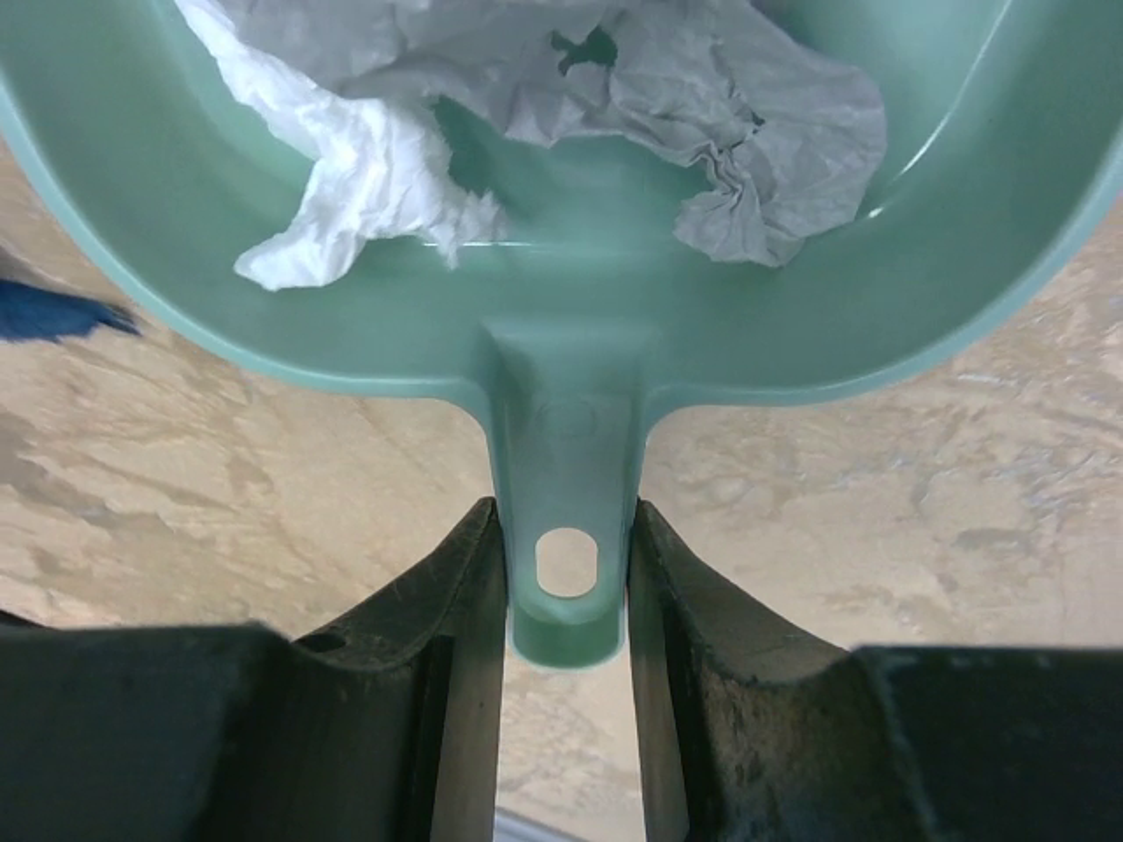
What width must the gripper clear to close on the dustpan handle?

2.5 cm.

